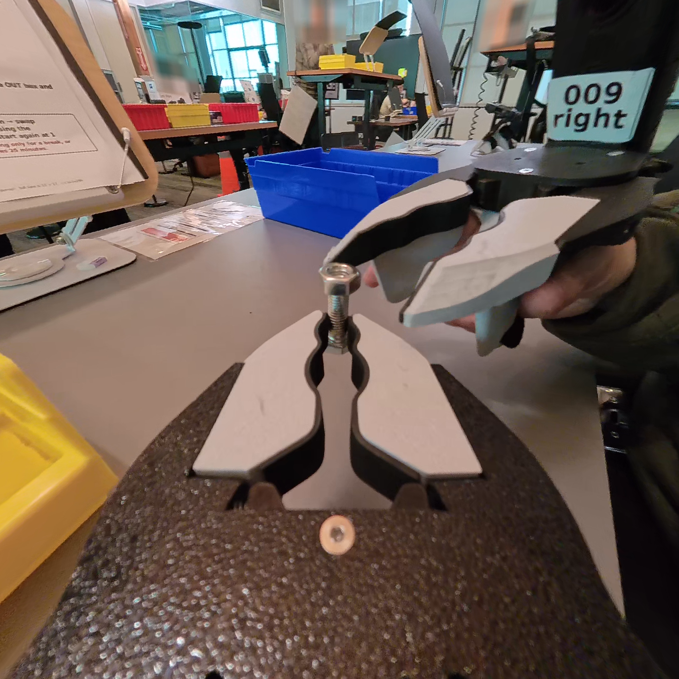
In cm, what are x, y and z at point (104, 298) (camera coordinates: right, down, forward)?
(-28.2, -4.9, 34.2)

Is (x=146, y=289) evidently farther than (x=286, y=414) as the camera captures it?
Yes

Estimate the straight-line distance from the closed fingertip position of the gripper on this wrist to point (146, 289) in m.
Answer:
0.33

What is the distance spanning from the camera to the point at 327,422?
0.21 m

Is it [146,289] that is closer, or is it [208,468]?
[208,468]

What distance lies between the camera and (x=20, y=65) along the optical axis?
289 millimetres

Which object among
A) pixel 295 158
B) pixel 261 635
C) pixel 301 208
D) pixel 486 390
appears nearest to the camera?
pixel 261 635

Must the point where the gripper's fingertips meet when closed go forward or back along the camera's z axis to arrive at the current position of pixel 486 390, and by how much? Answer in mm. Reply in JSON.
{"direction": "forward", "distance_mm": 86}

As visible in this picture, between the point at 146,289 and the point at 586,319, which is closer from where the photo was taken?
the point at 586,319

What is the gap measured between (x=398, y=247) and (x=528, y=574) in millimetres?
131

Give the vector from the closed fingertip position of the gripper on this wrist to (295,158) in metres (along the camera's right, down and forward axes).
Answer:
(-0.092, -0.369, 0.453)

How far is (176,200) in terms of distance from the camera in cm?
332.3

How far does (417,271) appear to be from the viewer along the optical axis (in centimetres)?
17.2

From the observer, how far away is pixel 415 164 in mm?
534

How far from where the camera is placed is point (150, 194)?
1.240 feet

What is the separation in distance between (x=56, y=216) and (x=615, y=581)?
53.1cm

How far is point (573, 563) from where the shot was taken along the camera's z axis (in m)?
0.05

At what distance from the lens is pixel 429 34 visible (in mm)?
991

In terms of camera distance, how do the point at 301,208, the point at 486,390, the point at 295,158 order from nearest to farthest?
the point at 486,390 → the point at 301,208 → the point at 295,158

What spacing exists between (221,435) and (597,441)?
0.24m

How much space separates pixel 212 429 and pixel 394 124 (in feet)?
15.16

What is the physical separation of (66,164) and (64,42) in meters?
0.15

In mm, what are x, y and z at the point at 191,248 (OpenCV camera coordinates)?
(-240, -148, 462)

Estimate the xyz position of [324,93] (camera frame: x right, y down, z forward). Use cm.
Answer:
(-15.5, -248.2, 287.4)

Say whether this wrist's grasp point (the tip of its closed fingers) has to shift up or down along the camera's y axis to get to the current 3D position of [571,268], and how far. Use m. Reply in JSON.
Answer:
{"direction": "up", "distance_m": 0.024}

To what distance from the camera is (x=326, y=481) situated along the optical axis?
0.18m

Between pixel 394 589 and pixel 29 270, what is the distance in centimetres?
54.8
